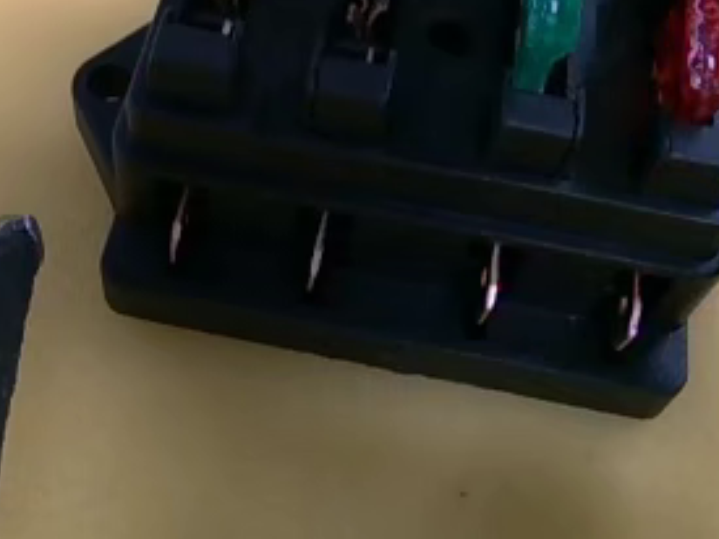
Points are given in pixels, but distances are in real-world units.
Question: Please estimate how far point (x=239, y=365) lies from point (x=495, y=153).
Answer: 4.0 centimetres

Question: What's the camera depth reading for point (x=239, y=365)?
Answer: 11.9 centimetres

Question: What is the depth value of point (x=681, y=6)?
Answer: 10.3 centimetres

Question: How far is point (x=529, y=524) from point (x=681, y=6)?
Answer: 5.7 centimetres

